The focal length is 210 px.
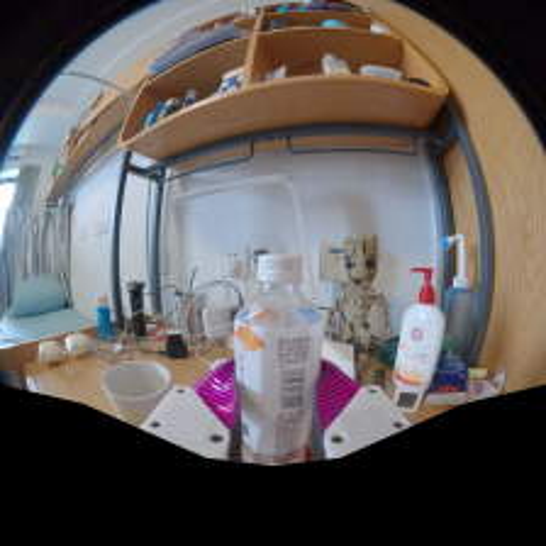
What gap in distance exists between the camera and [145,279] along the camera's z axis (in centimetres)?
70.3

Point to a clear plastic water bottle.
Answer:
(279, 361)

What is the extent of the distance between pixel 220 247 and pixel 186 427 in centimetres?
54.9

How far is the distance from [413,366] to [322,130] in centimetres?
47.1

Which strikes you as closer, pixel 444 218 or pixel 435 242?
pixel 444 218

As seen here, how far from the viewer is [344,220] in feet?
1.594

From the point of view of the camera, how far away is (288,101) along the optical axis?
0.298m

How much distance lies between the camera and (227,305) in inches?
18.88

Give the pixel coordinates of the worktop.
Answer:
(74, 391)

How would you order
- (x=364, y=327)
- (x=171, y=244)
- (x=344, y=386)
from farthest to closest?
(x=171, y=244)
(x=364, y=327)
(x=344, y=386)

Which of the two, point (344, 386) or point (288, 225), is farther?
point (288, 225)

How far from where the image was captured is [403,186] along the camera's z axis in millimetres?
435

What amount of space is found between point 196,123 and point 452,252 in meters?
0.642

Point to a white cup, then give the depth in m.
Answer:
[137,383], 0.201 m

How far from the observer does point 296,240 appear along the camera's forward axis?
521 millimetres

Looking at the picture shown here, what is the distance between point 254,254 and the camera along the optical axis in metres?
0.550

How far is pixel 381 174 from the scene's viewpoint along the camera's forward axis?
45.0cm

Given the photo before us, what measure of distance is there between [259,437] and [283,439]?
0.053 feet

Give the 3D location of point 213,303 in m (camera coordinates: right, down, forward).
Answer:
(-0.176, 0.091, 0.592)

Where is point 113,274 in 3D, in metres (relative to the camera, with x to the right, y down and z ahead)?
(-0.434, 0.007, 0.451)

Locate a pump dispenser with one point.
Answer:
(420, 342)
